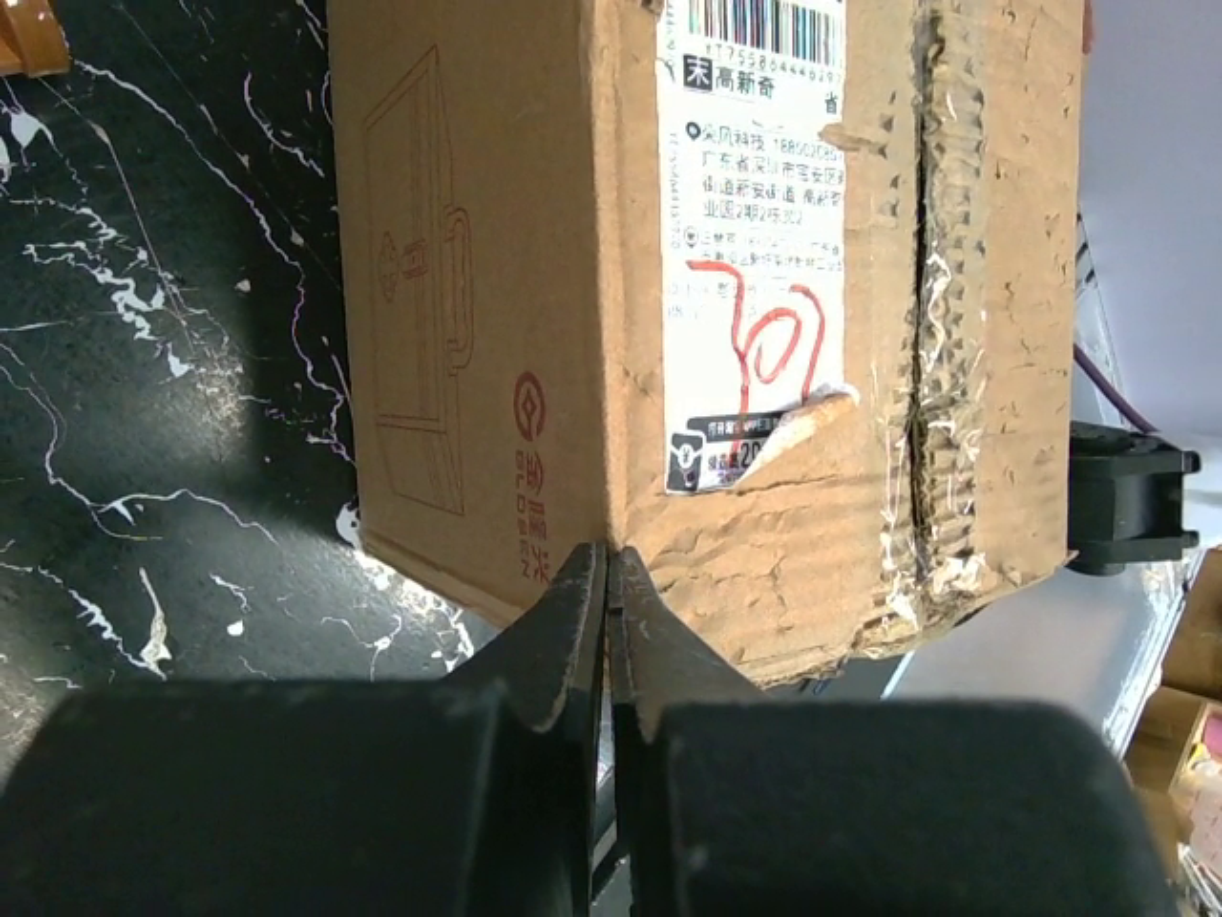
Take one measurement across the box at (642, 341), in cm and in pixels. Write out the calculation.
Actual size ≈ 24.7 cm
Opposite edges: (350, 341), (1070, 341)
Size in the image = 1070 - 350 = 720 px
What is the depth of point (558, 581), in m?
0.120
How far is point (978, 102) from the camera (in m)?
0.197
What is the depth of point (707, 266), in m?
0.152
